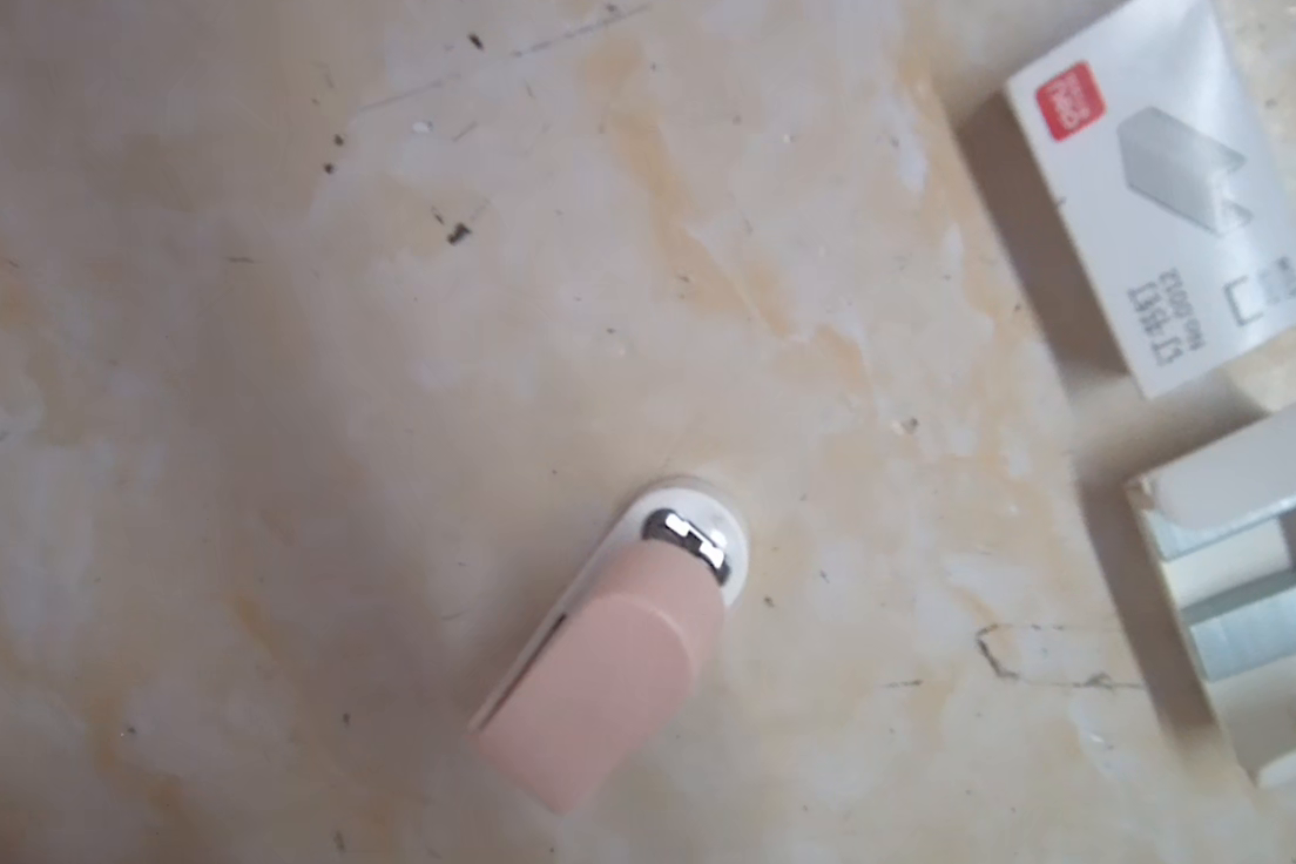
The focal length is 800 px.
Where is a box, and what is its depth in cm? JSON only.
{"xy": [1135, 110], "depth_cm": 12.2}
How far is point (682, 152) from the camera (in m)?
0.146
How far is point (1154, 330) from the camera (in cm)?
13.0
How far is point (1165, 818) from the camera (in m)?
0.170
